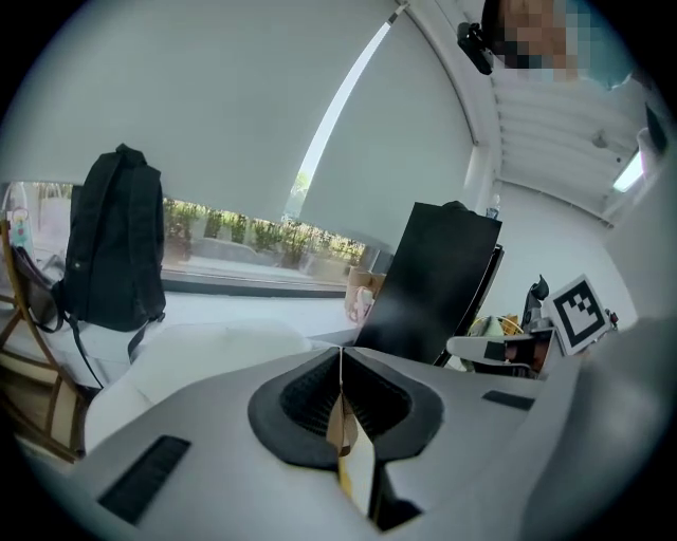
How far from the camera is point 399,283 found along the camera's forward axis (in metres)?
0.652

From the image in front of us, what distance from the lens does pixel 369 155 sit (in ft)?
2.215

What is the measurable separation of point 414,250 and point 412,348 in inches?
15.76

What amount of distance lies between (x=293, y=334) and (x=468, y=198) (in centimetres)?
234.7

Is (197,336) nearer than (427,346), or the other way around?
(197,336)

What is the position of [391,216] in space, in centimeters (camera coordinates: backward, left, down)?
(-93.8, -32.3, -32.5)

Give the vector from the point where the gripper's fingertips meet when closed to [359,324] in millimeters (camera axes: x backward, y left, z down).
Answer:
(-698, -93, 246)

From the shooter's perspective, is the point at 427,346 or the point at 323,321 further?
the point at 323,321

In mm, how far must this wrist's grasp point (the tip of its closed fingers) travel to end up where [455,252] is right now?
572

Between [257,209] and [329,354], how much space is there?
0.620 meters

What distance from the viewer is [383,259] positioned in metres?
1.202

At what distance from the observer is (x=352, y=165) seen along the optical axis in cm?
64.8

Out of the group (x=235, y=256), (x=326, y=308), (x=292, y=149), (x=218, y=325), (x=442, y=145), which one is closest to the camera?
(x=218, y=325)

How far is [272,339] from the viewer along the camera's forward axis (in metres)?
0.397

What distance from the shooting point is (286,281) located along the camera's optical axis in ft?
2.815

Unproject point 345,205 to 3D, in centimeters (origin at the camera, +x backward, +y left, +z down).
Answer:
(-71.5, -2.5, -29.4)

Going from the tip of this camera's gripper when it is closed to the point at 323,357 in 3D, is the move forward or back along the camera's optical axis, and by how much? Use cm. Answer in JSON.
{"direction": "back", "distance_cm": 2.0}

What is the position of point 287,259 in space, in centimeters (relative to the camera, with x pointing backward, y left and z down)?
(-87.9, 30.0, -5.0)

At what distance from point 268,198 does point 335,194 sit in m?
0.285

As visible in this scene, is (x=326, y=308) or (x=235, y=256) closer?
(x=235, y=256)

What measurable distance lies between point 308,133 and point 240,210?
0.402m

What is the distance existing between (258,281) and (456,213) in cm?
90.7

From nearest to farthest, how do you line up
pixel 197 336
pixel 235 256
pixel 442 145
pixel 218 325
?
pixel 197 336, pixel 218 325, pixel 235 256, pixel 442 145

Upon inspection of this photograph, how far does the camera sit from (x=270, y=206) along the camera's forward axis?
0.575 meters

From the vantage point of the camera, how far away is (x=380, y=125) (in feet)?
2.063

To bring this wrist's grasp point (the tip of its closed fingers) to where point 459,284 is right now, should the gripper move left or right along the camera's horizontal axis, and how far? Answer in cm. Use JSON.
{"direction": "right", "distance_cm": 41.0}

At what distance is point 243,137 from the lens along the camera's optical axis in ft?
1.313
